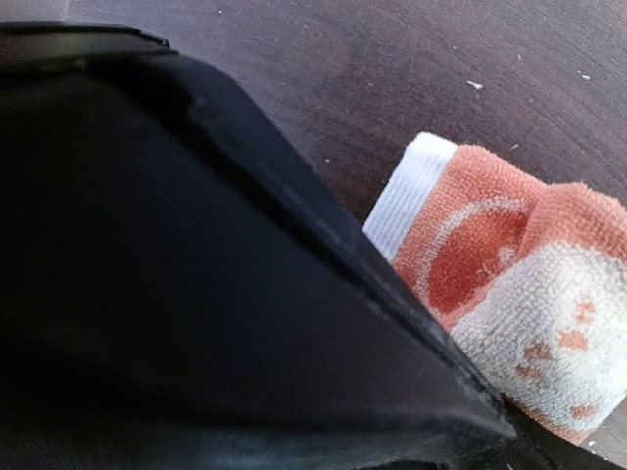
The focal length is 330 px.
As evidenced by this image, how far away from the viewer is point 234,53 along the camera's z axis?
0.144 metres

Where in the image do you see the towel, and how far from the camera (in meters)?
(519, 294), 0.063 meters

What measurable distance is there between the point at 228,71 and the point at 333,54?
0.053 meters

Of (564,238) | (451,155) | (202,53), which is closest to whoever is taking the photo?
(564,238)

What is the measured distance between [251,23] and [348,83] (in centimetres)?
6.5

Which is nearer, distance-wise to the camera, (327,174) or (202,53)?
(327,174)

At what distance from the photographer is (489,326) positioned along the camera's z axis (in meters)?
0.068

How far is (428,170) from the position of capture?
0.096 m

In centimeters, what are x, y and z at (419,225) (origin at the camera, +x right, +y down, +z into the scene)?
(3.0, -0.2, 9.7)

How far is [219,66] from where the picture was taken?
146 millimetres

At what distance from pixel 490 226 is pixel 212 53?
0.151 meters

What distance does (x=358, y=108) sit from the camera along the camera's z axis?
0.405 ft

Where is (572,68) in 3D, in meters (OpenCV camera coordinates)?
(0.099, -0.064, 0.092)

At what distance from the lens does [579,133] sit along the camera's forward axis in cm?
9.3

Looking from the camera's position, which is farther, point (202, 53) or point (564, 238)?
point (202, 53)

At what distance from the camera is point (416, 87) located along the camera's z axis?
115 millimetres

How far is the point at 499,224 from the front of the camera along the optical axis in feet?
0.290
